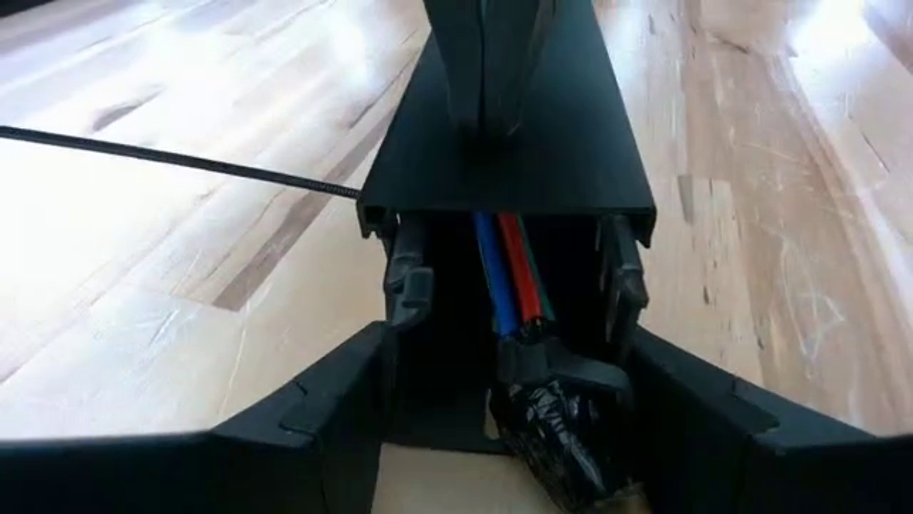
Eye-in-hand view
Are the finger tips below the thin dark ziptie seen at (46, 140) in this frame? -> Yes.
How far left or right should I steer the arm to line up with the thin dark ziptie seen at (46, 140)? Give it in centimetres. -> It comes to 19.8 cm to the left.
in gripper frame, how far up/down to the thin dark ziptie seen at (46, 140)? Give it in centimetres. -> Go 3.6 cm up.
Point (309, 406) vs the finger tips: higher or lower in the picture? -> In the picture, point (309, 406) appears lower than the finger tips.
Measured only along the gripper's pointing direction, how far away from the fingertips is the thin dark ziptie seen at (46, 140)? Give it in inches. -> 4.6 in from the fingertips.
